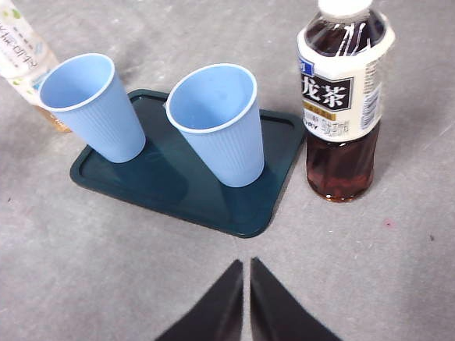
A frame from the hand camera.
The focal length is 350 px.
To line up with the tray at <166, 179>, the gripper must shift left.
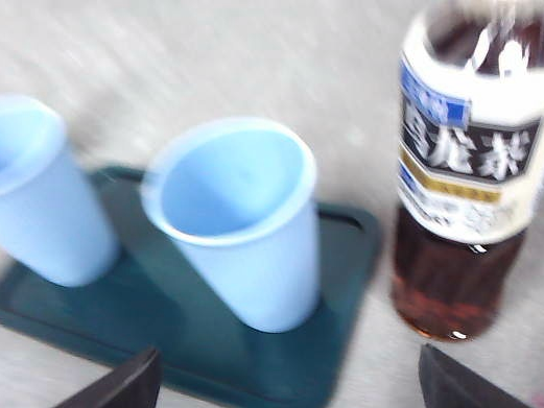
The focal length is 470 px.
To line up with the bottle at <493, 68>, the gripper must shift right.
